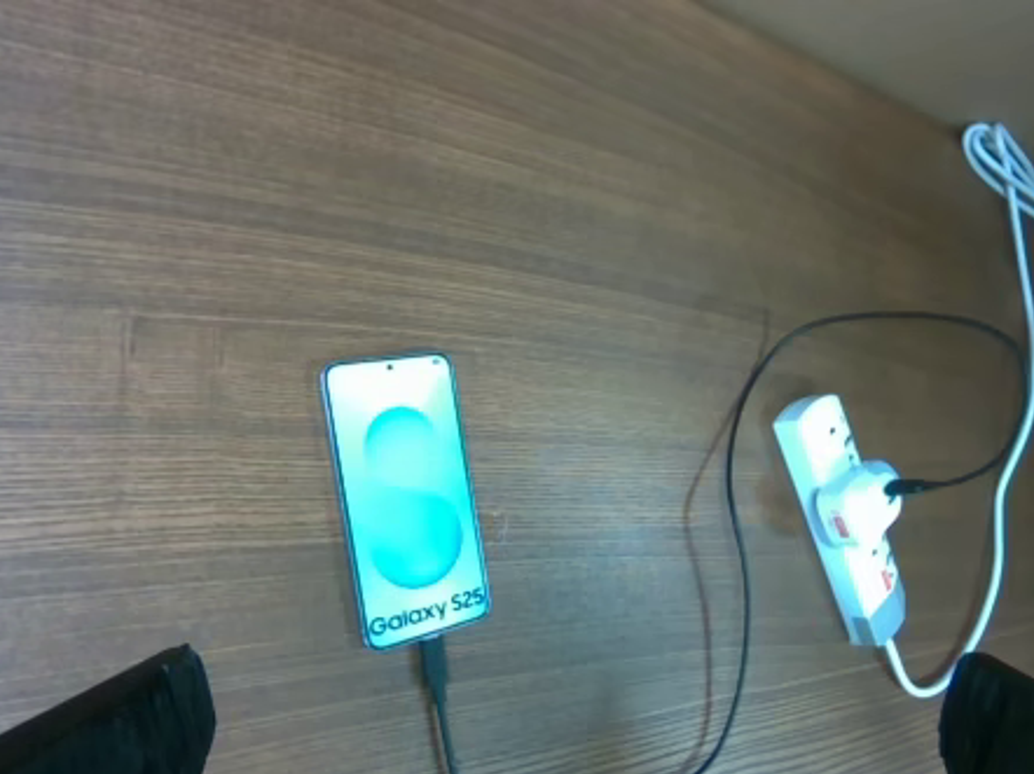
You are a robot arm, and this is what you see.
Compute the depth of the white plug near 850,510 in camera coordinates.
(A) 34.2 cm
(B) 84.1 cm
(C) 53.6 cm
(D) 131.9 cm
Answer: C
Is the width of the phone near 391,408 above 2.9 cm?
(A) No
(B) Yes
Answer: B
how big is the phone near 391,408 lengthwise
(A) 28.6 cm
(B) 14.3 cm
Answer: B
